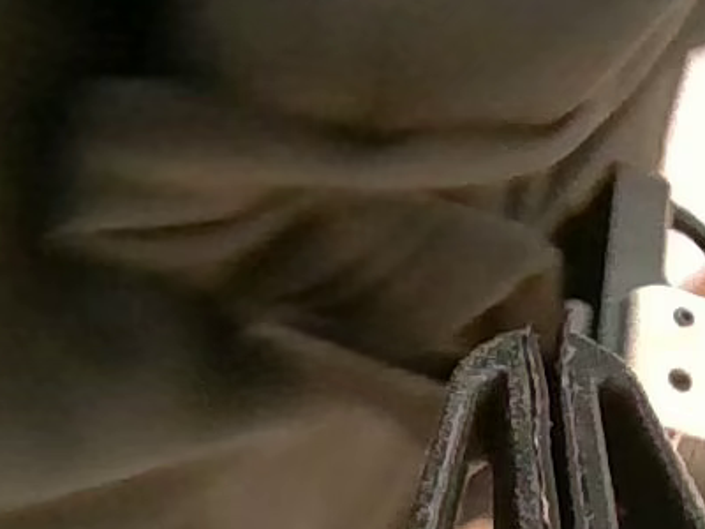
Tell me if pixel (214, 394) is beyond 20 in from the camera. Reply YES or NO.
NO.
Let me know the depth of pixel (120, 298). Use inches.
Relative to the camera, pixel (120, 298) sits at a depth of 8.6 in.
Is distance camera to pixel (39, 492) smaller than 6 in? Reply YES or NO.
NO.
